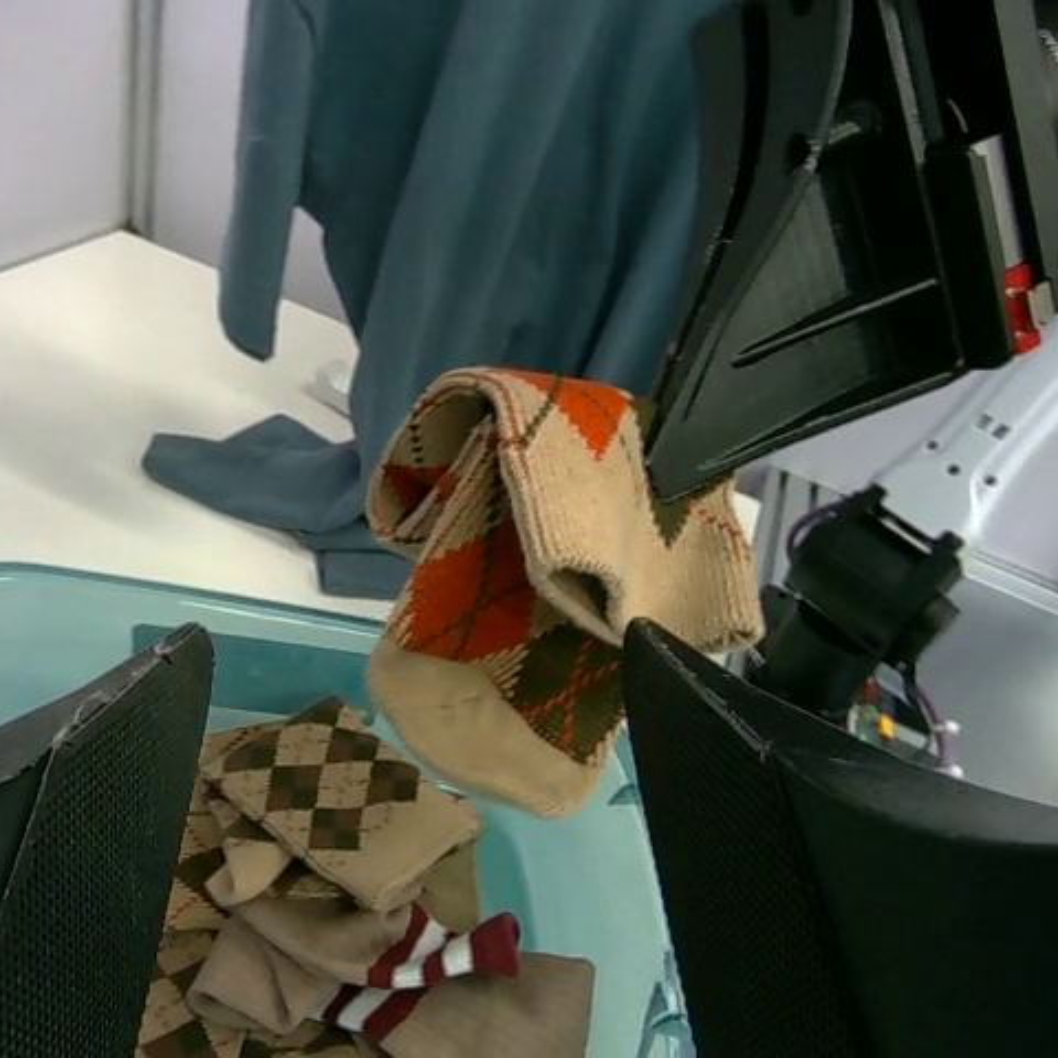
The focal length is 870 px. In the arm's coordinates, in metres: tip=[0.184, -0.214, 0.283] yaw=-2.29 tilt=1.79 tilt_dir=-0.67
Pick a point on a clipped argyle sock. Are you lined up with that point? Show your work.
Clipped argyle sock: pixel (510, 483)
Going straight down, the gripper lands: below the image
Error right in the image ~ 0.014 m
Error up in the image ~ 0.025 m
Image right, in the arm's axes = (cos(yaw), sin(yaw)) = (cos(-2.29), sin(-2.29)) = (-0.659, -0.752)
Image up, in the arm's axes = (-sin(yaw), cos(yaw)) = (0.752, -0.659)
Move = error right * image right + error up * image up = 0.014 * (-0.659, -0.752) + 0.025 * (0.752, -0.659) = (0.010, -0.027) m
New position = tip + move = (0.184, -0.214) + (0.010, -0.027) = (0.194, -0.241) m
Distance to move = sqrt(0.010**2 + (-0.027)**2) = 0.029 m
Lined up (within 0.02 m)? 0.029 >= 0.02, so no
